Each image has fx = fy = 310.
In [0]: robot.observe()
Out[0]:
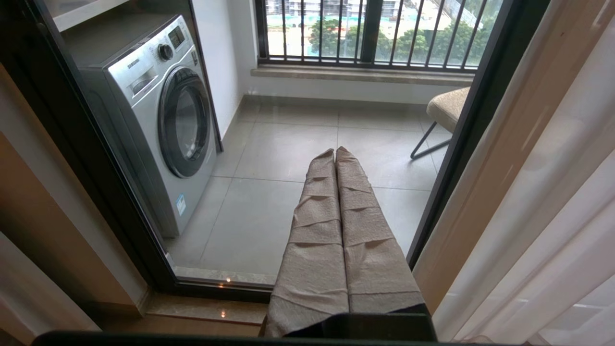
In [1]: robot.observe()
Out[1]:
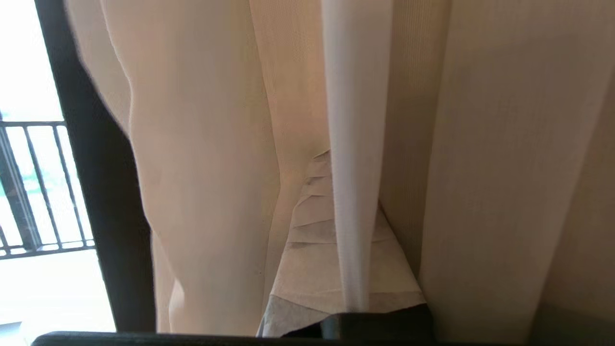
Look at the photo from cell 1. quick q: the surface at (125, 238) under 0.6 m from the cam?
yes
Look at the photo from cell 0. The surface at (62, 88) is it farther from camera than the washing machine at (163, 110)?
no
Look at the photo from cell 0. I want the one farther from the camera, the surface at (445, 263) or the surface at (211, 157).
The surface at (211, 157) is further away.
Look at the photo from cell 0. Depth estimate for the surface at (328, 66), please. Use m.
About 2.08 m from the camera.
